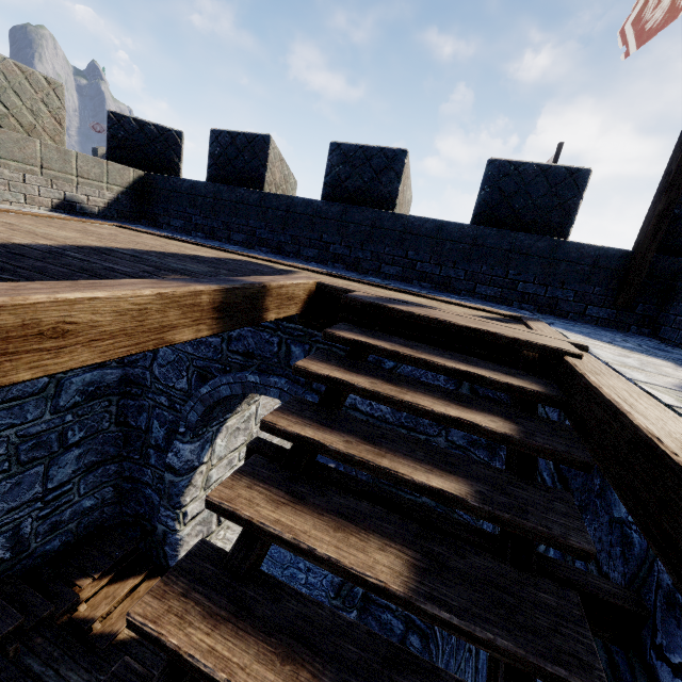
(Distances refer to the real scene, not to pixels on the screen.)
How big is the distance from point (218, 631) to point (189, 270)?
83.6 inches

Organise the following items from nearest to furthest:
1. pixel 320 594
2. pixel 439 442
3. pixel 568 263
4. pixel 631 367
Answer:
pixel 631 367, pixel 439 442, pixel 568 263, pixel 320 594

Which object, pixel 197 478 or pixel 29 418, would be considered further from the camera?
pixel 197 478

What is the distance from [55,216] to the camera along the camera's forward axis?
4.40 metres

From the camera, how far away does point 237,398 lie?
20.9 ft

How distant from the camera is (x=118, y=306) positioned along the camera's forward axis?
117 cm

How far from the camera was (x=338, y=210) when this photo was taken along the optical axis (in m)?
5.62

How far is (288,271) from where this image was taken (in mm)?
3773

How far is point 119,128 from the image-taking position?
6715mm

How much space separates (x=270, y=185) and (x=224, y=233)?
49.3 inches

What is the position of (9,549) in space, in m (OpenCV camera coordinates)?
(-4.83, 3.03, 4.96)

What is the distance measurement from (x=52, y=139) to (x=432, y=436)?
295 inches

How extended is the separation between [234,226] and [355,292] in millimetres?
4766

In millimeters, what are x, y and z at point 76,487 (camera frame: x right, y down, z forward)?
(-4426, 2449, 5699)

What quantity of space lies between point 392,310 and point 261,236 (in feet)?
15.6

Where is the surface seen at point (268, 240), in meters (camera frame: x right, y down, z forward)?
(-1.32, -1.83, 6.19)

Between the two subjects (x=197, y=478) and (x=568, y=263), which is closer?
(x=568, y=263)

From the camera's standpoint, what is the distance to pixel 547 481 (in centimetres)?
249

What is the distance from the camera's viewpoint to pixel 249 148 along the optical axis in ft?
20.5

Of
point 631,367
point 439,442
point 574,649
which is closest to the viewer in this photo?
point 574,649

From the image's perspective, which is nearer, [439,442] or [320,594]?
[439,442]

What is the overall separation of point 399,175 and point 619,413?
5188mm

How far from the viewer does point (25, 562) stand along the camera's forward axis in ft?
17.2
